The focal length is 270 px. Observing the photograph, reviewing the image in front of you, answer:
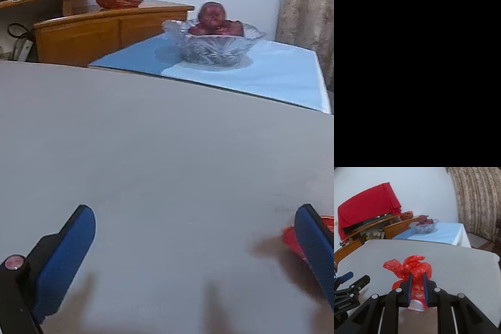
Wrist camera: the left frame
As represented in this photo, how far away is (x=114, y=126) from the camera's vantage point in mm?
394

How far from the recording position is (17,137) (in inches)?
14.54

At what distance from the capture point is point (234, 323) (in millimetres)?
172

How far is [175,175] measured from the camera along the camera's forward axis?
30.7 cm

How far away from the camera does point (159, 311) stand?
18.3 cm

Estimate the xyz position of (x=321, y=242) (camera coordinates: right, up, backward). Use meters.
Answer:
(0.054, -0.029, -0.082)

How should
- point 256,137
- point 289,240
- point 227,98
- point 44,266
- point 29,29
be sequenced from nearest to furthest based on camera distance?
point 44,266 < point 289,240 < point 256,137 < point 227,98 < point 29,29

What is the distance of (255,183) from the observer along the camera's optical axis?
0.958 ft

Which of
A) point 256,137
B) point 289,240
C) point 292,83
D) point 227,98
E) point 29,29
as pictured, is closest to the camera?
point 289,240

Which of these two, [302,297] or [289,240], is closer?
[302,297]

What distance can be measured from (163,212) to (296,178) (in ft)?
0.537

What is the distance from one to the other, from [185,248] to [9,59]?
151.5 centimetres

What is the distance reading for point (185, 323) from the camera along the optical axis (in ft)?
0.574

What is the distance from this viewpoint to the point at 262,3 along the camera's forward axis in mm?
1974

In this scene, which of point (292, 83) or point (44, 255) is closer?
point (44, 255)

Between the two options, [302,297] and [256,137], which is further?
[256,137]

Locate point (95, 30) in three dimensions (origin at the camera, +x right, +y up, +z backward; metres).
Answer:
(-0.342, 0.612, -1.085)

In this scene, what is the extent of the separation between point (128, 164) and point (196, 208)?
0.340 feet

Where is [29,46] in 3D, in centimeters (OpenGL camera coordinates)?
(-73.6, 59.8, -116.3)

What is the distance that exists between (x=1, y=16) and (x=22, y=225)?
1.424 metres

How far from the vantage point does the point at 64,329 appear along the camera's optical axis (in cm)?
16.7

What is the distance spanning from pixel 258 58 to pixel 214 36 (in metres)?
0.230

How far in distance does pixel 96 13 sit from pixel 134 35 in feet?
0.756
